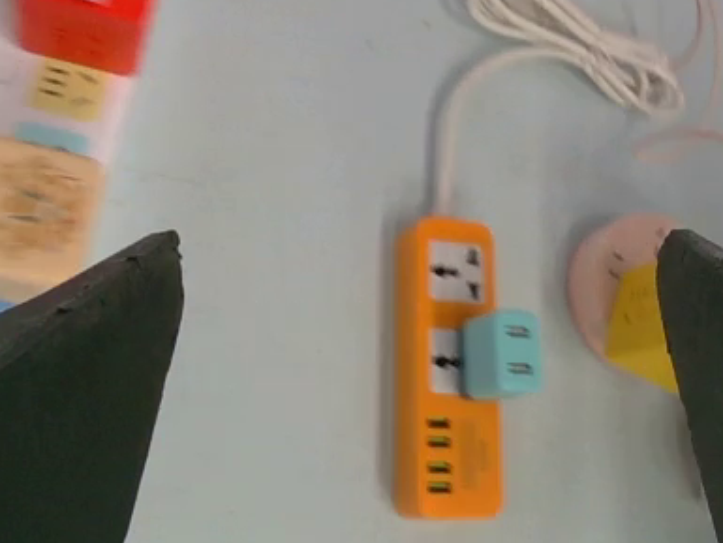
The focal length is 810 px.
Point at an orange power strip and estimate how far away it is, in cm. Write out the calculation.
Pixel: (446, 423)
Edges: (447, 218), (447, 517)
Size in pixels = 517 - 218 = 299 px
Real size ≈ 15.6 cm
Distance from the camera = focal length · real size / size in pixels = 810 · 15.6 / 299 = 42.3 cm
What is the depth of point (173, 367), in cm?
40.5
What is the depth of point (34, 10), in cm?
36.7
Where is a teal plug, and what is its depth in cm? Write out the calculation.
Pixel: (500, 357)
Edges: (502, 310), (502, 397)
Size in pixels = 397 - 310 = 87 px
Real size ≈ 4.1 cm
Distance from the camera = focal length · real size / size in pixels = 810 · 4.1 / 87 = 38.2 cm
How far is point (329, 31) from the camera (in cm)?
51.4
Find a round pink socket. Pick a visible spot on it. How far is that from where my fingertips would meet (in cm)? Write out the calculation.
Where the fingertips would meet: at (417, 257), depth ≈ 14.9 cm
Round pink socket: at (622, 245), depth ≈ 50.9 cm
Ahead = object depth - fingertip depth = 50.9 - 14.9 = 36.0 cm
Right of the fingertips ≈ 12.5 cm
Down from the fingertips ≈ 3.9 cm
Straight-line distance = √(ahead² + right² + down²) = √(36.0² + 12.5² + 3.9²) = 38.3 cm
